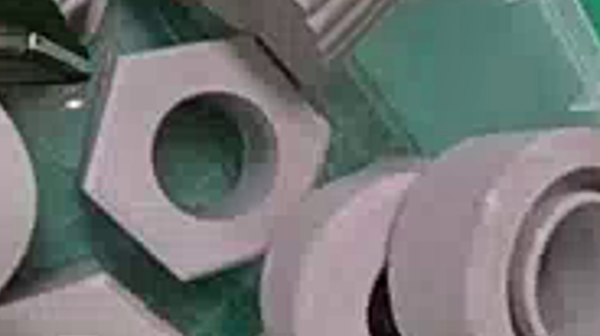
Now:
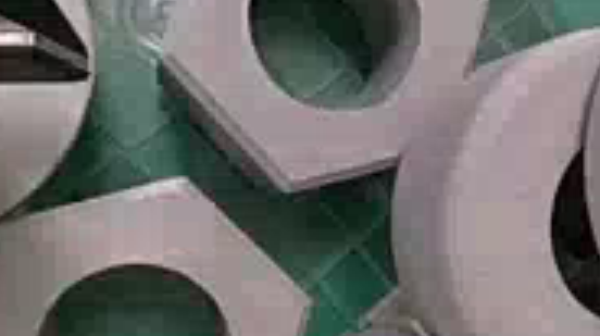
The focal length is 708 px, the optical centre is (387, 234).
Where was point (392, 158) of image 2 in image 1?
[260, 252]
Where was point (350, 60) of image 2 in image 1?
[230, 158]
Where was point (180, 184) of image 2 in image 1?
[105, 281]
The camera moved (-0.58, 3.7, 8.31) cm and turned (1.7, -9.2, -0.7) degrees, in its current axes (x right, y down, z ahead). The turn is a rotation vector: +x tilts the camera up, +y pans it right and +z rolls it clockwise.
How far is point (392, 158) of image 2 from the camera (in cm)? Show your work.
In image 1: (260, 252)
Lens distortion: small
Without the rotation = (260, 252) rotated by (-1.7, 9.2, 0.7) degrees = (375, 272)
Parallax in y = 272 - 158 = 114 px
Pixels from centre = 272 - 234 = 38 px
Depth = (focal length · move down - pixels from centre · move ahead) / parallax = (708 · 3.7 - 38 · 8.31) / 114 = (2619.6 - 315.78) / 114 = 2303.82 / 114 = 20.2 cm
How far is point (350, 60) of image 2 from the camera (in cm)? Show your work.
In image 1: (230, 158)
Lens distortion: small
Without the rotation = (230, 158) rotated by (-1.7, 9.2, 0.7) degrees = (347, 179)
Parallax in y = 179 - 60 = 119 px
Pixels from centre = 179 - 234 = -55 px
Depth = (focal length · move down - pixels from centre · move ahead) / parallax = (708 · 3.7 - (-55) · 8.31) / 119 = (2619.6 - (-457.05)) / 119 = 3076.65 / 119 = 25.9 cm
